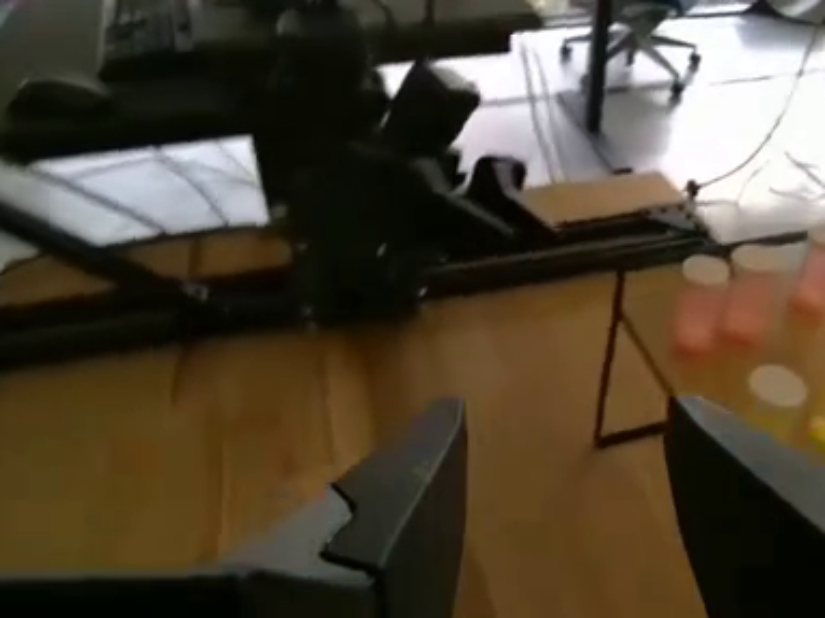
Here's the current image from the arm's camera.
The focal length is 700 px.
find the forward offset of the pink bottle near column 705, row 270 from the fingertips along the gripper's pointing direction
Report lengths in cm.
28.5
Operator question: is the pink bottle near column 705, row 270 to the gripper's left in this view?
No.
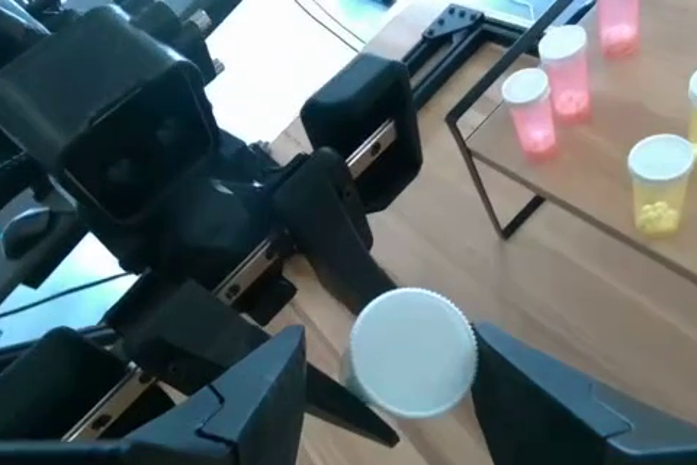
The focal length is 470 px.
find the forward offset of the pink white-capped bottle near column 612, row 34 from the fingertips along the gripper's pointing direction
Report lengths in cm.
26.2
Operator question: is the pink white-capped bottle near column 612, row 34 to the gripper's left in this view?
No.
